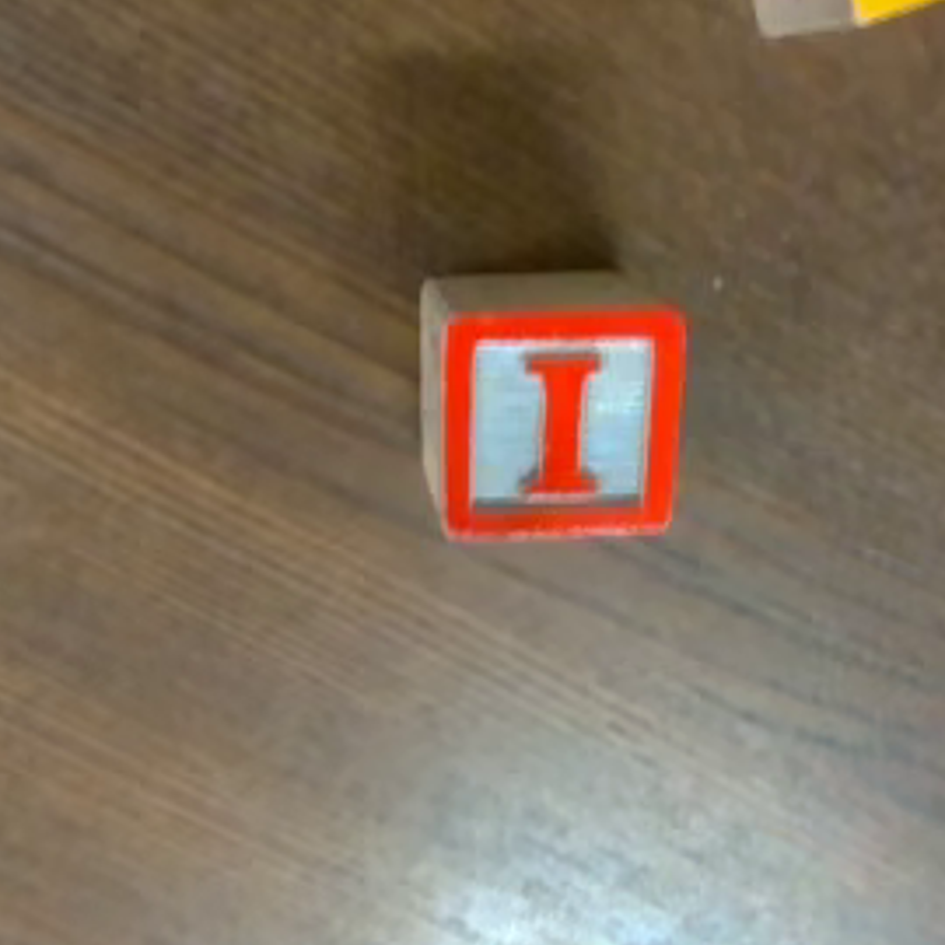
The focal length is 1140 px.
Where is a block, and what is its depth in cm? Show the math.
Position in the image: (547, 348)
Opposite edges: (425, 406), (680, 406)
Size in the image = 680 - 425 = 255 px
Actual size ≈ 3.2 cm
Depth = focal length × actual size / size in the image = 1140 × 3.2 / 255 = 14.3 cm
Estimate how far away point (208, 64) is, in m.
0.16
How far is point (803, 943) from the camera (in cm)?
21.0
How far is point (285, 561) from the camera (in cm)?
18.1
